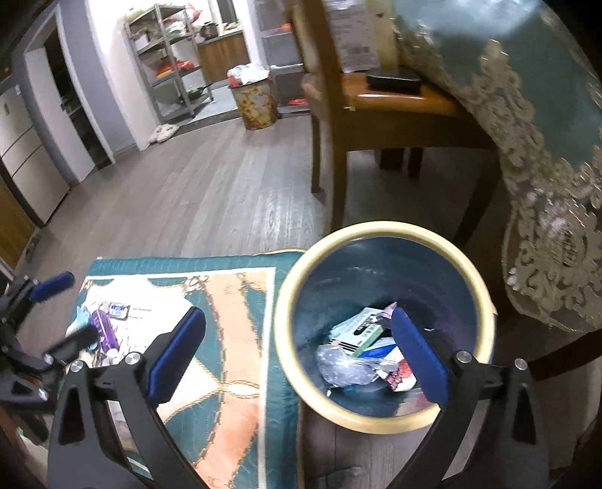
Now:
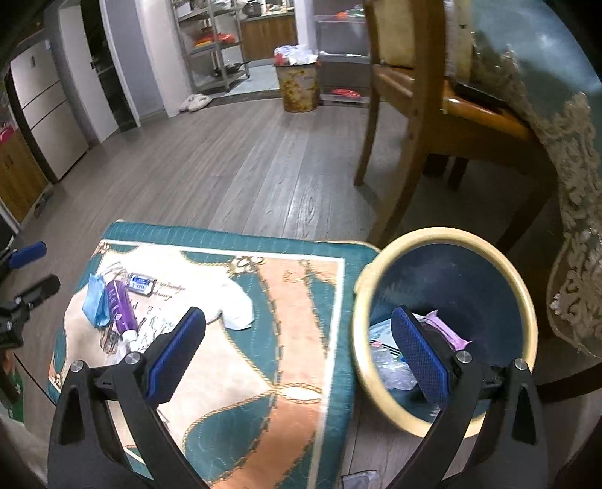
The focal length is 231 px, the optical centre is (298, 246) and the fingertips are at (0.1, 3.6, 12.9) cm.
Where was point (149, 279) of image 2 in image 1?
[124, 306]
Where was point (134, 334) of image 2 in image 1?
[116, 352]
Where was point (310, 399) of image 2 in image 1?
[251, 394]
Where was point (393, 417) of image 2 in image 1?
[319, 409]
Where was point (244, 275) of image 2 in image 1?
[194, 293]
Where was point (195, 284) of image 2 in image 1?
[158, 305]
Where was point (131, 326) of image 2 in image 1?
[113, 346]
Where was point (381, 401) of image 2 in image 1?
[306, 394]
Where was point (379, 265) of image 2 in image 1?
[301, 267]
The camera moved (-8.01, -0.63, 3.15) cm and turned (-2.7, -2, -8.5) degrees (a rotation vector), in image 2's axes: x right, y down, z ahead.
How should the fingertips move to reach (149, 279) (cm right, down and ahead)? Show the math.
Same point in image 1: (124, 306)
Lens distortion: too large to triangulate
Depth ≈ 28.5 cm
Right of the camera ≈ -21.8 cm
Down from the camera ≈ 4.9 cm
From the fingertips = (right, down, depth) - fingertips = (-21.8, 4.9, 28.5) - (0.1, 3.6, 12.9) = (-21.9, 1.3, 15.6) cm
Would the fingertips close on that exact spot? no
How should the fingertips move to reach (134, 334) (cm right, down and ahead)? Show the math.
Same point in image 1: (116, 352)
Lens distortion: too large to triangulate
Depth ≈ 22.9 cm
Right of the camera ≈ -21.5 cm
Down from the camera ≈ 11.5 cm
From the fingertips = (right, down, depth) - fingertips = (-21.5, 11.5, 22.9) - (0.1, 3.6, 12.9) = (-21.6, 7.9, 10.0) cm
Would the fingertips close on that exact spot? no
